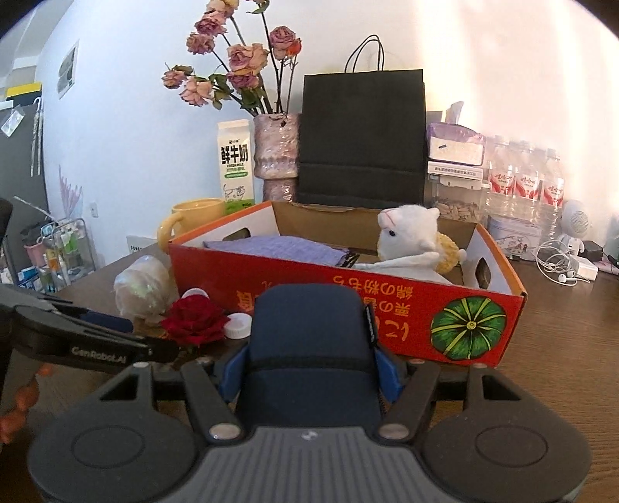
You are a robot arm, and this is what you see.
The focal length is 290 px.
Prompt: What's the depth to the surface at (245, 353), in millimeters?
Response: 119mm

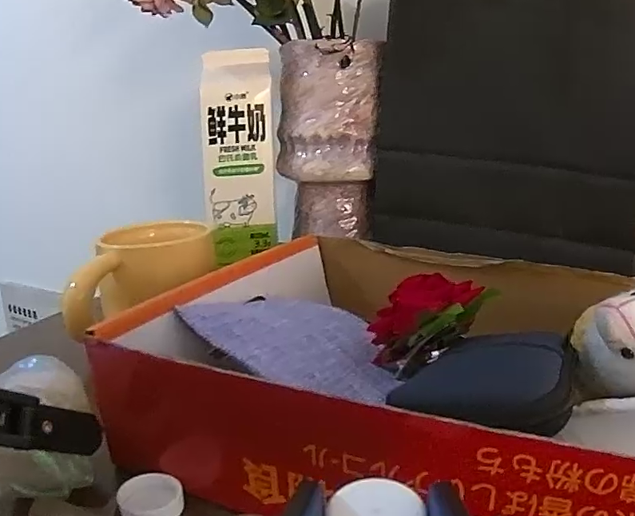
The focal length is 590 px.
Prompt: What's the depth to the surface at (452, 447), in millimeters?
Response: 179mm

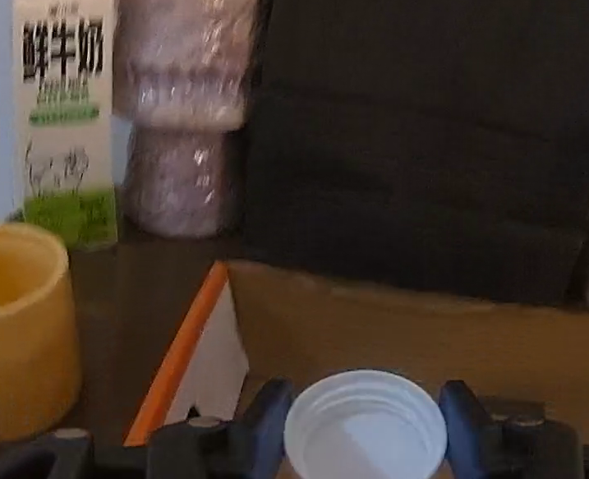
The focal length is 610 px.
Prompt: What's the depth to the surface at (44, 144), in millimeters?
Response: 414mm

